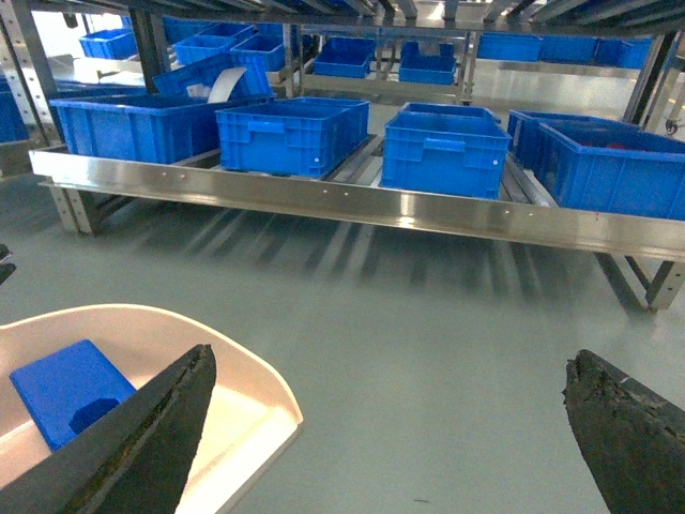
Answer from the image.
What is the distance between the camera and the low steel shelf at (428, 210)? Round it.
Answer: About 112 centimeters.
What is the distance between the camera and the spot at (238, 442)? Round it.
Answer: About 25 centimeters.
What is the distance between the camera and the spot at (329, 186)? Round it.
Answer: About 111 centimeters.
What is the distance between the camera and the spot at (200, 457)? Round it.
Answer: About 25 centimeters.
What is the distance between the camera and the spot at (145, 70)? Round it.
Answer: About 173 centimeters.
